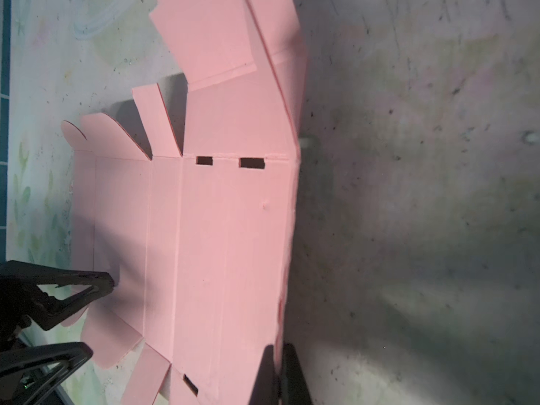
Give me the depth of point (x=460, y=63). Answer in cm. Around 10 centimetres
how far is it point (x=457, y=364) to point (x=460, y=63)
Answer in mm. Around 109 millimetres
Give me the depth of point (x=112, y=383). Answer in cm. Around 25 centimetres
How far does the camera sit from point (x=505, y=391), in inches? Around 3 inches
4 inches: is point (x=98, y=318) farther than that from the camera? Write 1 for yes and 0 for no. 1
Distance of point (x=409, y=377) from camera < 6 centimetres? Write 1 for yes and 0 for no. 0
